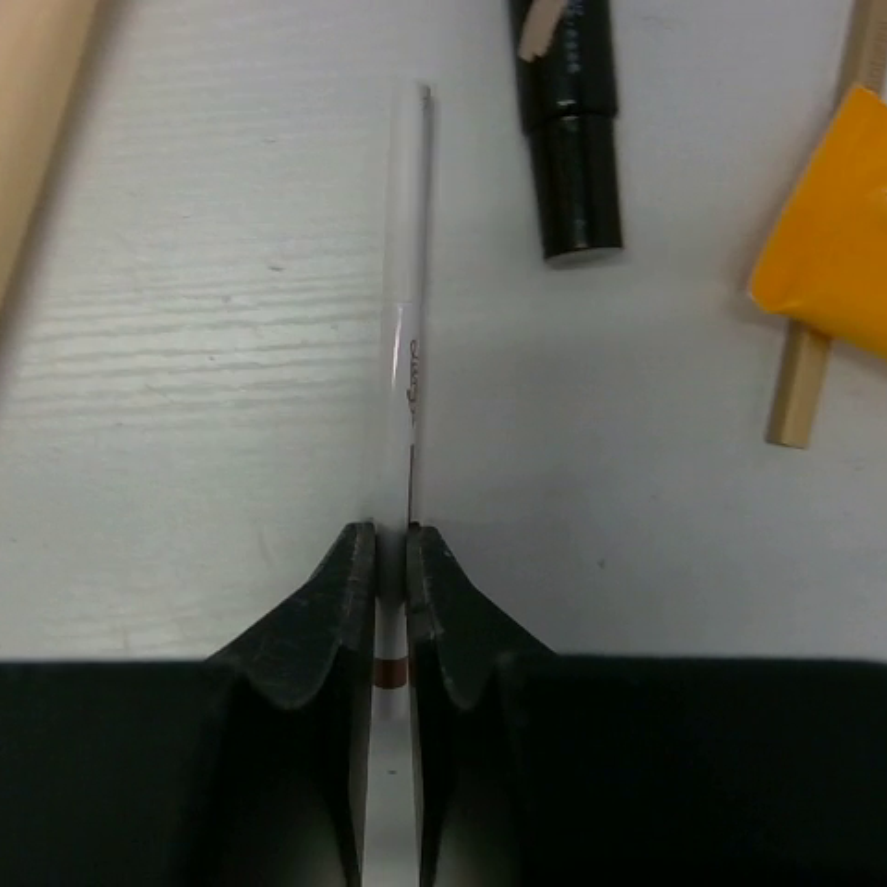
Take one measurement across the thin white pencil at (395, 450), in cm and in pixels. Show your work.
Real size ≈ 12.1 cm
Edges: (384, 688), (414, 84)
Apparent size = √((414 − 384)² + (688 − 84)²) = 605 px
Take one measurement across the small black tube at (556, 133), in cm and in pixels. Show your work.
Real size ≈ 1.5 cm
Edges: (526, 136), (611, 129)
Apparent size = √((611 − 526)² + (136 − 129)²) = 85 px
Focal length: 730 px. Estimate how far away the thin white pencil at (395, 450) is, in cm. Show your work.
Depth = focal length × real size / apparent size = 730 × 12.1 / 605 = 14.6 cm
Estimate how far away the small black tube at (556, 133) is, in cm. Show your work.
Depth = focal length × real size / apparent size = 730 × 1.5 / 85 = 12.9 cm
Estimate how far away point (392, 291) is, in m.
0.146
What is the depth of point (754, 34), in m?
0.142
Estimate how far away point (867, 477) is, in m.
0.147
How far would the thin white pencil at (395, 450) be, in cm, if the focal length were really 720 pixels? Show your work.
Depth = focal length × real size / apparent size = 720 × 12.1 / 605 = 14.4 cm
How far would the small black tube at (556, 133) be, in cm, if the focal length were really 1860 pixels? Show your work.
Depth = focal length × real size / apparent size = 1860 × 1.5 / 85 = 32.8 cm
